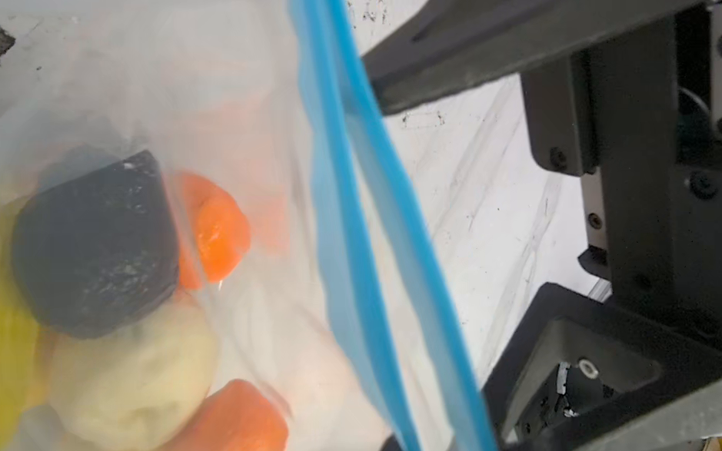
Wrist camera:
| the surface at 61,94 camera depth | 33.1 centimeters |
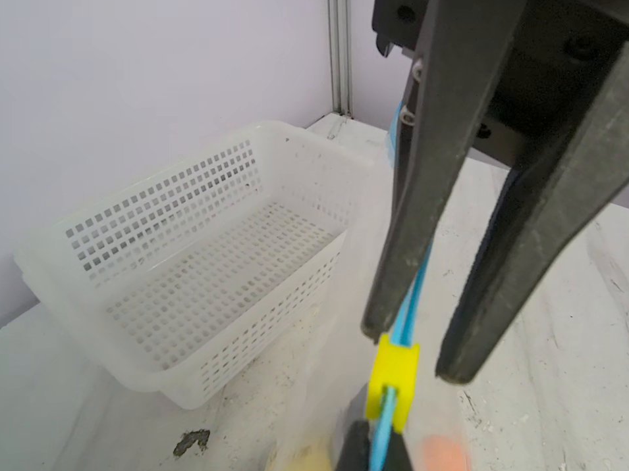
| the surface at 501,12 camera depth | 8.9 centimeters |
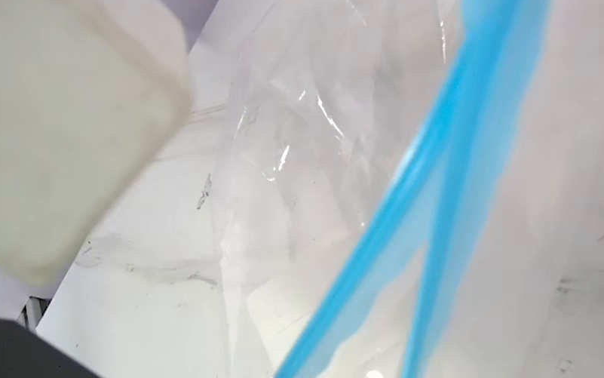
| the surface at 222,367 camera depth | 30.9 centimeters |
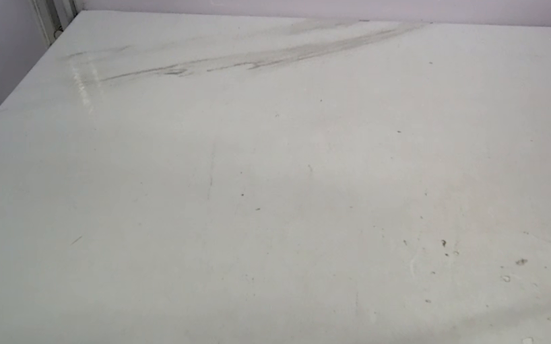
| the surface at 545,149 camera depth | 27.9 centimeters |
